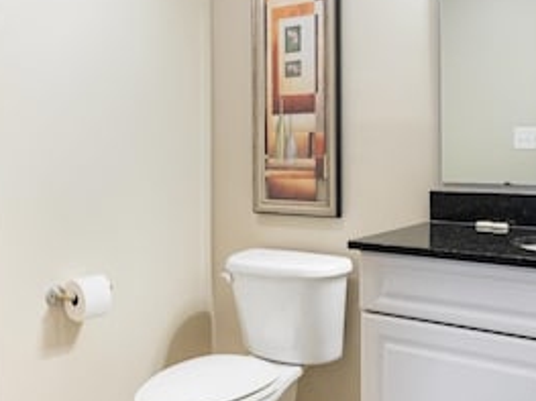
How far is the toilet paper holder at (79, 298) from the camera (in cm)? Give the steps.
Endpoints: (45, 298), (112, 298)
Physical size ≈ 21.4 cm
Size in pixels = 112 - 45 = 67 px
Focal length ≈ 630 px
Distance = focal length * physical size / size in pixels = 630 * 21.4 / 67 = 201.2 cm
